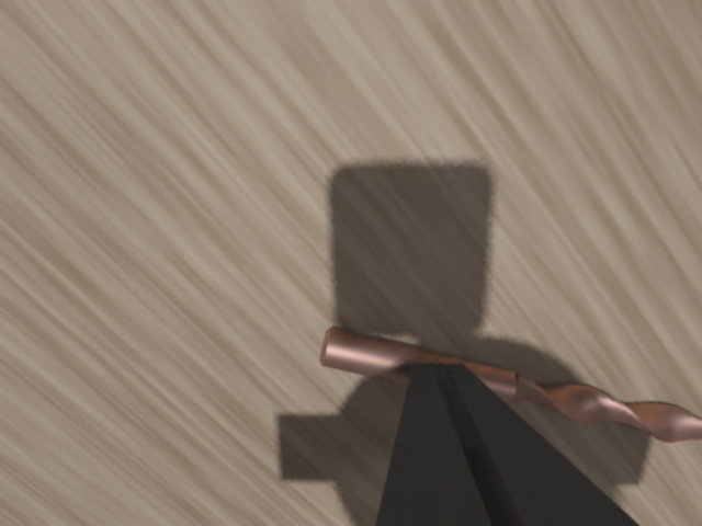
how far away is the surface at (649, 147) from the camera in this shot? From where the picture was taken, the surface at (649, 147) is about 89mm away.
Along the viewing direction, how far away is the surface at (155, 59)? The picture puts the surface at (155, 59) at a depth of 86mm.
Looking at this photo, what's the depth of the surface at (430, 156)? From where the picture was taken, the surface at (430, 156) is about 91mm away.
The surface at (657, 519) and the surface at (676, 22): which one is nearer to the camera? Of the surface at (657, 519) and the surface at (676, 22), the shallower in depth is the surface at (676, 22).
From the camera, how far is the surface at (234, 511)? The z-distance from the camera to the surface at (234, 511) is 122mm.
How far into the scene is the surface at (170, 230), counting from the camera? Seen from the camera, the surface at (170, 230) lies at a depth of 97mm.
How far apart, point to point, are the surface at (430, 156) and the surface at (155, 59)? From the surface at (430, 156) to the surface at (155, 59) it is 63mm.
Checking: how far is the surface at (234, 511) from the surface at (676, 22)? The 3D distance between the surface at (234, 511) and the surface at (676, 22) comes to 165mm.
